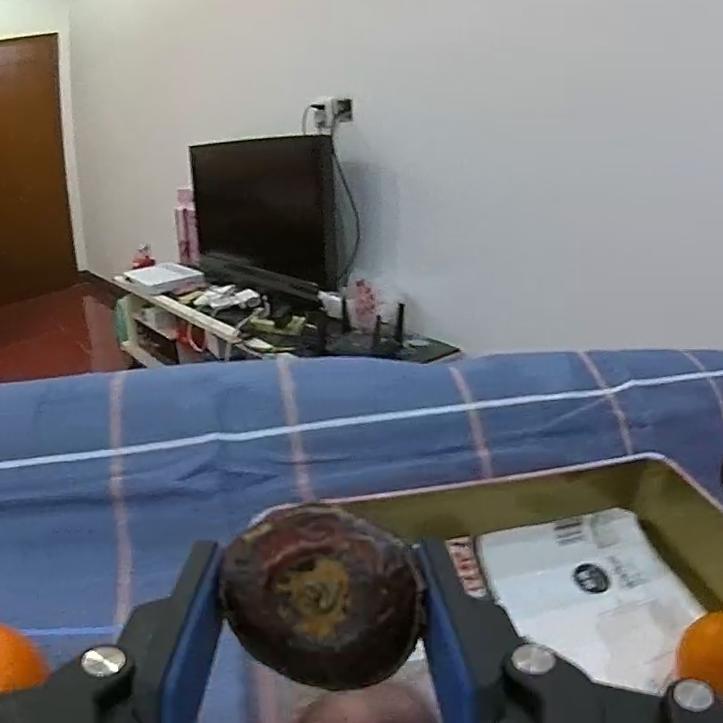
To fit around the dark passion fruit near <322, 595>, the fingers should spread 4.2cm.
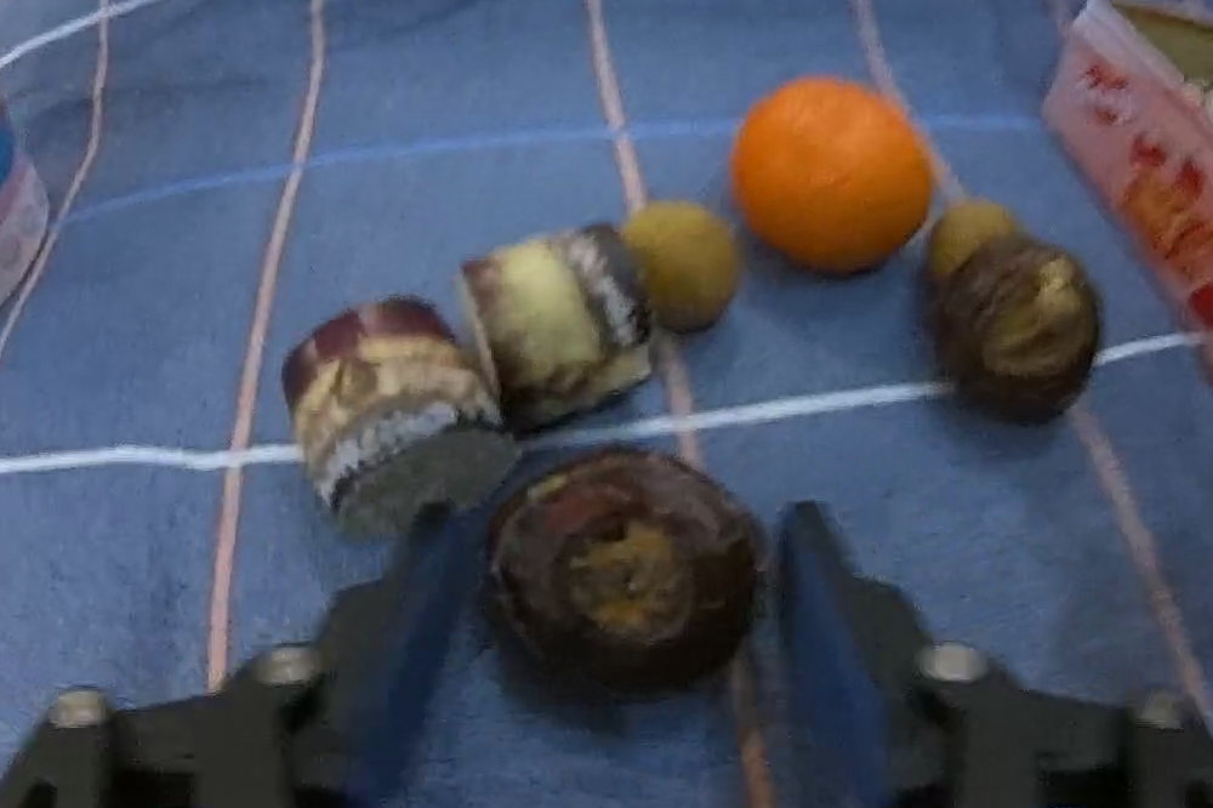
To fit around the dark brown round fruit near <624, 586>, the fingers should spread 4.0cm.
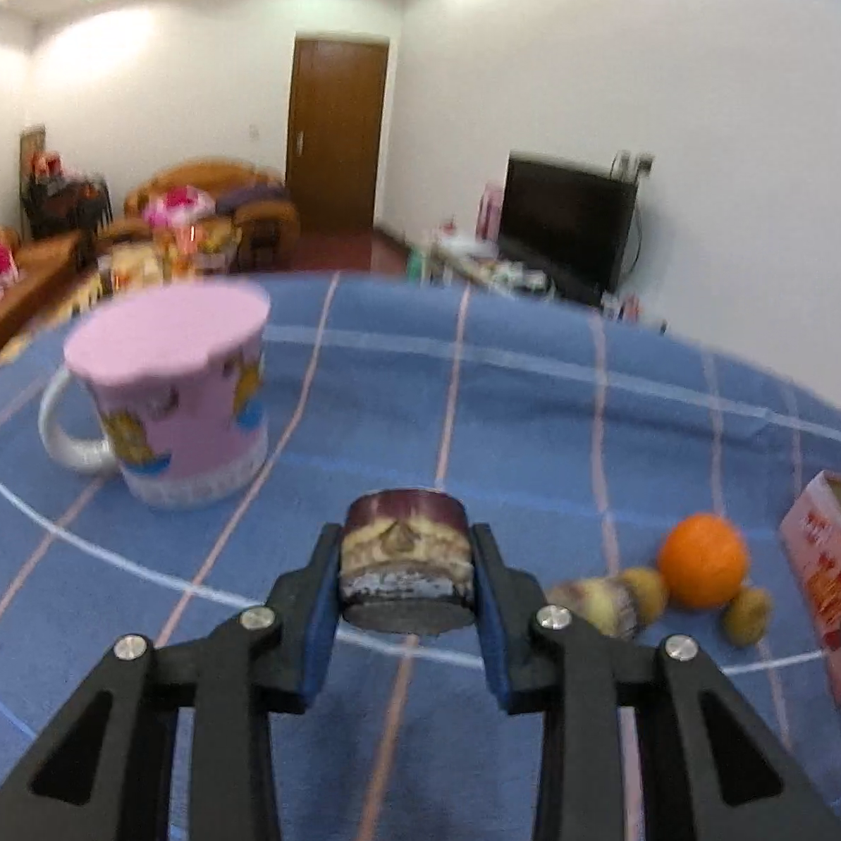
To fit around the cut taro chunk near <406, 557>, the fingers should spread 3.2cm.
